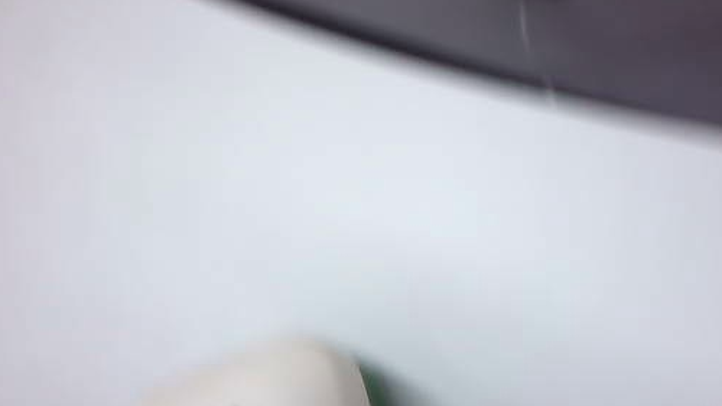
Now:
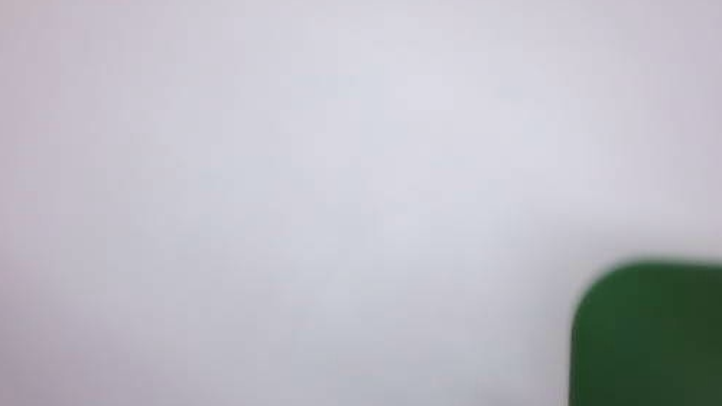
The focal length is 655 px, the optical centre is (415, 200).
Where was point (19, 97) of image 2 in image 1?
out of view
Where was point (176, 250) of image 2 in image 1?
[26, 378]
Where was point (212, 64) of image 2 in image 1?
[78, 221]
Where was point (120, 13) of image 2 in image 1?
[15, 182]
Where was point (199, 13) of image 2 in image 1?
[74, 181]
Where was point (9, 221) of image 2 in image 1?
out of view
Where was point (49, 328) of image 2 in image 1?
out of view
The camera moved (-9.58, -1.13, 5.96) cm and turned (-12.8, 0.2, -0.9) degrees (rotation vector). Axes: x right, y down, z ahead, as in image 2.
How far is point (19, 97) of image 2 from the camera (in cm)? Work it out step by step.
In image 1: out of view, so can't triangulate
Depth ~ 32.9 cm
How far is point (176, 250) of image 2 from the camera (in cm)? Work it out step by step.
In image 1: (26, 378)
Lens distortion: small
Without the rotation = (26, 378) rotated by (12.8, -0.2, 0.9) degrees = (34, 222)
Shift in x = 34 - 176 = -142 px
Pixels from centre = 34 - 415 = -381 px
Depth = (focal length * move right - pixels from centre * move ahead) / shift = (655 * (-9.58) - (-381) * 5.96) / (-142) = (-6274.9 - (-2270.76)) / (-142) = -4004.14 / (-142) = 28.2 cm
